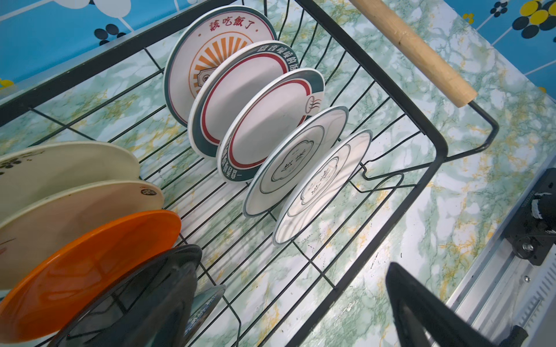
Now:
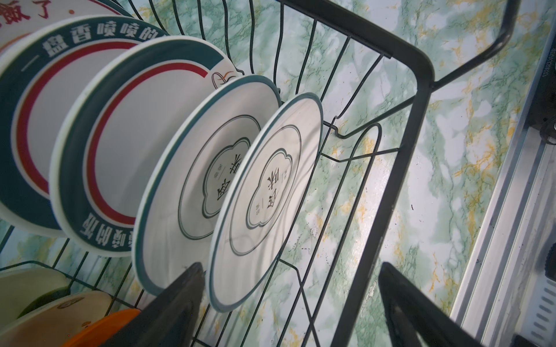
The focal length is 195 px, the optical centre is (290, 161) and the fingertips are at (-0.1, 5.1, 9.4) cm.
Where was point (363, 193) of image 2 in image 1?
[367, 226]
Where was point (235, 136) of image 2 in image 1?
[310, 137]
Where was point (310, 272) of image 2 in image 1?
[308, 267]
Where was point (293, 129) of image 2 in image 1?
[348, 150]
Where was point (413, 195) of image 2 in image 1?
[404, 246]
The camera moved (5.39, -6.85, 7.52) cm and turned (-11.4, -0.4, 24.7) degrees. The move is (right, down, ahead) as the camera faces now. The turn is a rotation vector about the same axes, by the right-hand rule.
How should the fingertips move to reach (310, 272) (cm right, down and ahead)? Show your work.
In image 1: (308, 267)
Lens distortion: small
With the camera's turn undone = (308, 267) rotated by (11.4, 0.4, -24.7) degrees = (340, 207)
Shift in y = 207 - 272 = -65 px
Pixels from centre = 207 - 161 = 46 px
Depth = (focal length * move down - pixels from centre * move ahead) / shift = (195 * (-6.85) - 46 * 7.52) / (-65) = (-1335.75 - 345.92) / (-65) = -1681.67 / (-65) = 25.9 cm
Right of the camera ~ 2.7 cm
Down from the camera ~ 13.8 cm
From the fingertips = (right, down, depth) - fingertips = (2.7, 13.8, 25.9) - (-0.1, 5.1, 9.4) = (2.8, 8.7, 16.5) cm
If I closed now, would that point be between the fingertips? no
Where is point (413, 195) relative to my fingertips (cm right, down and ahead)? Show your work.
In image 1: (404, 246)
Lens distortion: small, but non-square pixels can throw off triangulation
Estimated depth ~ 27.0 cm
Right of the camera ~ 17.0 cm
Down from the camera ~ 4.5 cm
From the fingertips = (right, down, depth) - fingertips = (17.0, 4.5, 27.0) - (-0.1, 5.1, 9.4) = (17.1, -0.6, 17.6) cm
If I closed now, would that point be between the fingertips? no
